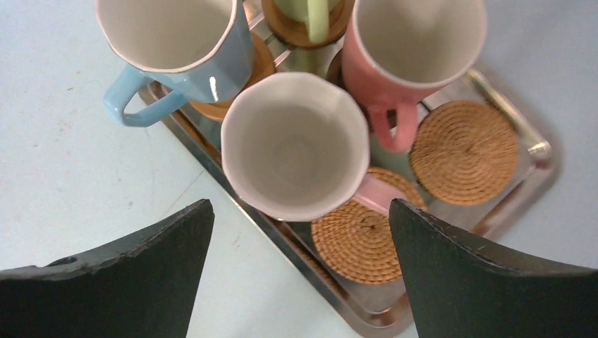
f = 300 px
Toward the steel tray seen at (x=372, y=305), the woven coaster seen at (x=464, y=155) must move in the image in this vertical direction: down.
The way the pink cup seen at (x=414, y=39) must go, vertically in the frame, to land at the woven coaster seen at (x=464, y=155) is down.
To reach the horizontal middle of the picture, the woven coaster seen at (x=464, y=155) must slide left.
